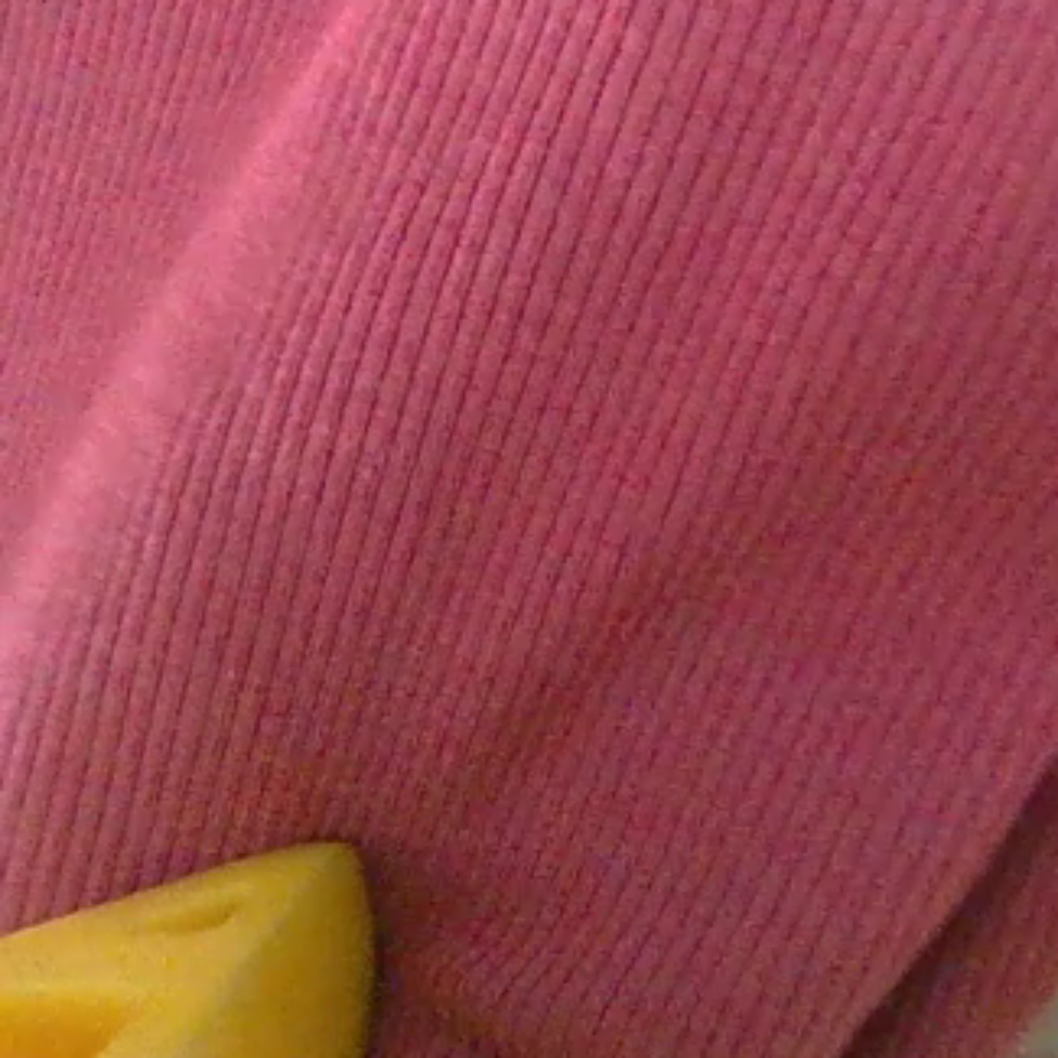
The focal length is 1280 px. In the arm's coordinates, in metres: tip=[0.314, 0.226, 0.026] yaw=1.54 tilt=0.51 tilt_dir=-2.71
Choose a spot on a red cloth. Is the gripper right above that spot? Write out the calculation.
Red cloth: at (610, 284)
Going straight down, the gripper lands at: (734, 910)
Error right in the image ≈ -0.004 m
Error up in the image ≈ 0.044 m
Image right, in the arm's axes = (cos(yaw), sin(yaw)) = (cos(1.54), sin(1.54)) = (0.031, 1.000)
Image up, in the arm's axes = (-sin(yaw), cos(yaw)) = (-1.000, 0.031)
Move = error right * image right + error up * image up = -0.004 * (0.031, 1.000) + 0.044 * (-1.000, 0.031) = (-0.044, -0.003) m
Target = tip + move = (0.314, 0.226) + (-0.044, -0.003) = (0.270, 0.223) m
Length of the move = sqrt((-0.044)^2 + (-0.003)^2) = 0.044 m
Lined up (within 0.02 m)? 0.044 >= 0.02, so no
